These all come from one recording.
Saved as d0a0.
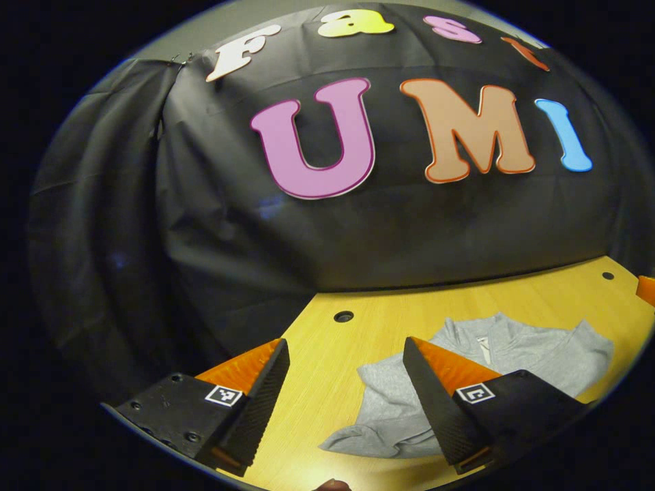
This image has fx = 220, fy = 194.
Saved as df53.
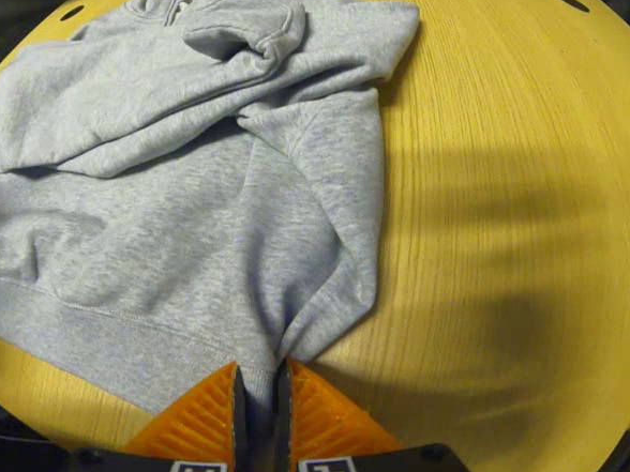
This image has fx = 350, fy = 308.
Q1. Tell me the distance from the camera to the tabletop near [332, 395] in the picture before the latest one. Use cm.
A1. 28.7 cm

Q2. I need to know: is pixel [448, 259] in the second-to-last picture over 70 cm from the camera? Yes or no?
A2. no

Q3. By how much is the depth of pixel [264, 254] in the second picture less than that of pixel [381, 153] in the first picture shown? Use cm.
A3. 22.2 cm

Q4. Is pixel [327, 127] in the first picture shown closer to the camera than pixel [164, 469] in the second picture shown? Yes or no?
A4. no

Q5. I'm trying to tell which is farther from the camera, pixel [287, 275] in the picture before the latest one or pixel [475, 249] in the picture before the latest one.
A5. pixel [287, 275] in the picture before the latest one

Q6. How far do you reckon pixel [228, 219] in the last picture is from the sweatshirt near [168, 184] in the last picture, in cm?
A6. 4.7 cm

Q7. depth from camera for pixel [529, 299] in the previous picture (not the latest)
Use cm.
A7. 33.8 cm

